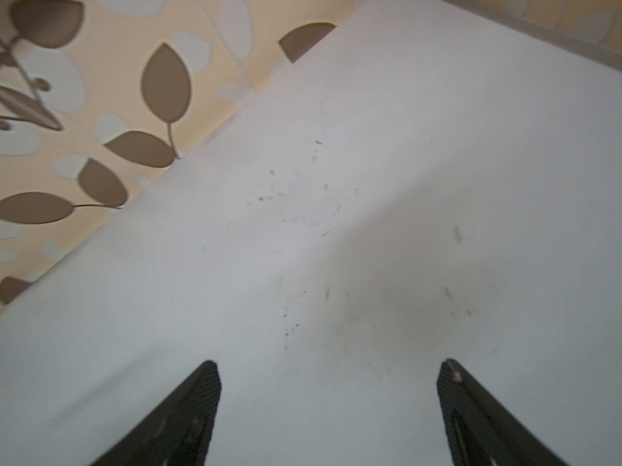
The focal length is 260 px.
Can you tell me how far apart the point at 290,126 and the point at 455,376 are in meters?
0.36

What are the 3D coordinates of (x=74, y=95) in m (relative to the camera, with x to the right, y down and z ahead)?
(-0.350, -0.191, 0.406)

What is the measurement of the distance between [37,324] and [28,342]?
0.03 metres

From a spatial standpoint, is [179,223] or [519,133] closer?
[519,133]

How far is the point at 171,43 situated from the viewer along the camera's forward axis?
1.311ft

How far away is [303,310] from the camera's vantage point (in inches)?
9.63

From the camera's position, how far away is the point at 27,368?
433 millimetres

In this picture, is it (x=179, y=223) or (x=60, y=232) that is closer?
(x=179, y=223)

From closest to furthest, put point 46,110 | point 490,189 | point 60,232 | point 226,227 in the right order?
point 490,189, point 226,227, point 46,110, point 60,232

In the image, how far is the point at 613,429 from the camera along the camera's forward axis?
12.9cm

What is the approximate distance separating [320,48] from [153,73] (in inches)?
10.59

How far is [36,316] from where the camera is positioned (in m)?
0.50

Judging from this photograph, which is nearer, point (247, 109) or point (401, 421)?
point (401, 421)

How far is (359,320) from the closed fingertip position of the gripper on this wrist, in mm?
127

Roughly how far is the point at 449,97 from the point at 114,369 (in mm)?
487

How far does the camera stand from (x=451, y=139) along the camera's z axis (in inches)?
9.65

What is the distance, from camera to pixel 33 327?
48.9 cm

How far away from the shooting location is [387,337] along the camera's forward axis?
0.20 meters

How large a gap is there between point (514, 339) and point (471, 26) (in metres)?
0.33

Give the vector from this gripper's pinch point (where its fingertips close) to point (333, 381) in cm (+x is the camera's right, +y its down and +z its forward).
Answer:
(1.3, 6.0, 11.1)

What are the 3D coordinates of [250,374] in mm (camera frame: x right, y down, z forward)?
(-53, 120, 243)

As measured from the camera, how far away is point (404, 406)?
6.99 inches

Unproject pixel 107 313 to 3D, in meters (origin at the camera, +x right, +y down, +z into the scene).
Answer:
(-0.290, 0.108, 0.394)

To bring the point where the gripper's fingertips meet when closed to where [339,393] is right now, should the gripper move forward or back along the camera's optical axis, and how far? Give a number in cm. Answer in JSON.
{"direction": "forward", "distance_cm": 10.5}

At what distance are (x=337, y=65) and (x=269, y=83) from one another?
0.14 meters

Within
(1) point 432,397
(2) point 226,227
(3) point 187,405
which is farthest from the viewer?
(2) point 226,227

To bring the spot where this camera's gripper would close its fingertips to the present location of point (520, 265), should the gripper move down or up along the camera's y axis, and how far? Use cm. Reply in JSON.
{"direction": "up", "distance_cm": 2.7}
